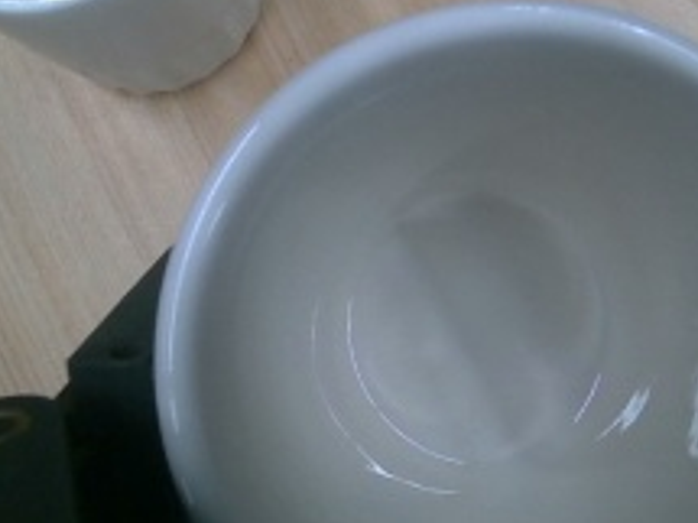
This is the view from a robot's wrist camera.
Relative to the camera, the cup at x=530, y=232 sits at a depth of 9.2 cm.
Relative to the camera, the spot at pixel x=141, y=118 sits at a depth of 19.4 cm.
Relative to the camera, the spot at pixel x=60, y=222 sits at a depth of 19.6 cm.
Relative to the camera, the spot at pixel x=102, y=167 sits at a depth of 19.5 cm.
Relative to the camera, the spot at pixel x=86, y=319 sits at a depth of 19.5 cm.
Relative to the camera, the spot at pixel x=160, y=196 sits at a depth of 19.4 cm.
